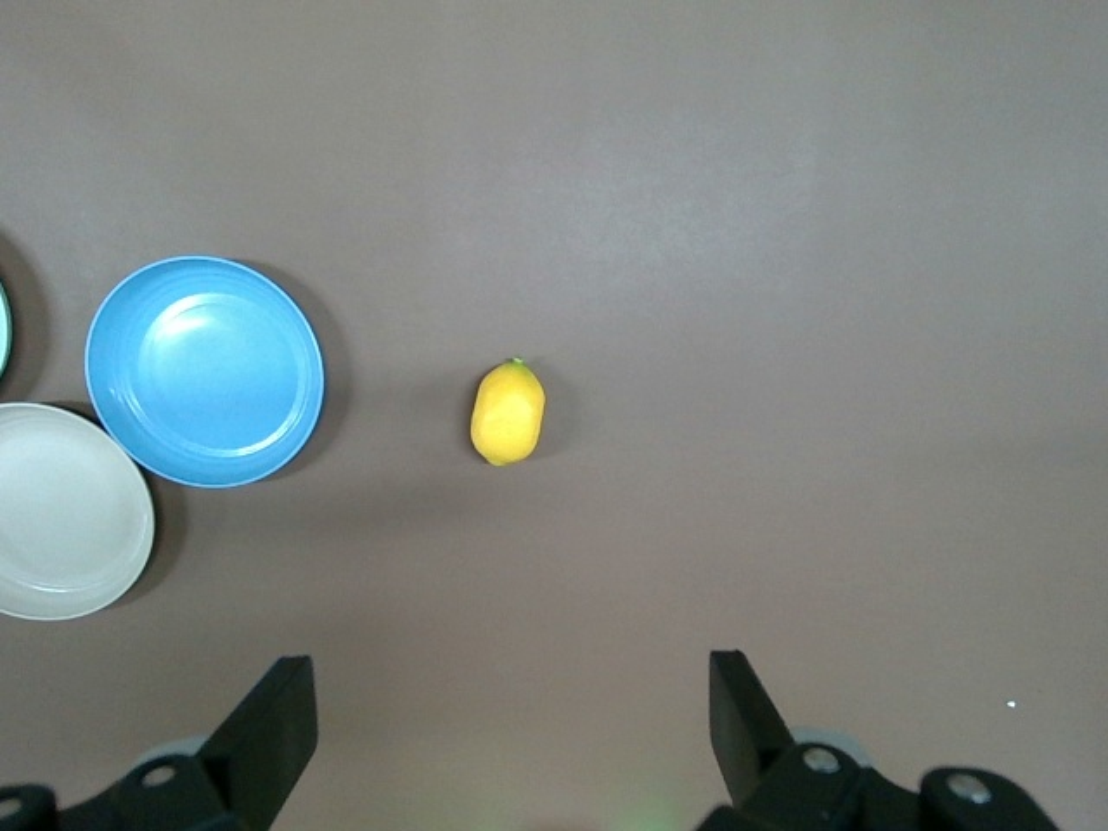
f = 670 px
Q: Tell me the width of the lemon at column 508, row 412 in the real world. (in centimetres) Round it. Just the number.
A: 6
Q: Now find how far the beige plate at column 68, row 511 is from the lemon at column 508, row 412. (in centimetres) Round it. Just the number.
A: 41
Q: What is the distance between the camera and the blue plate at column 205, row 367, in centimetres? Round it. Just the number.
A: 58
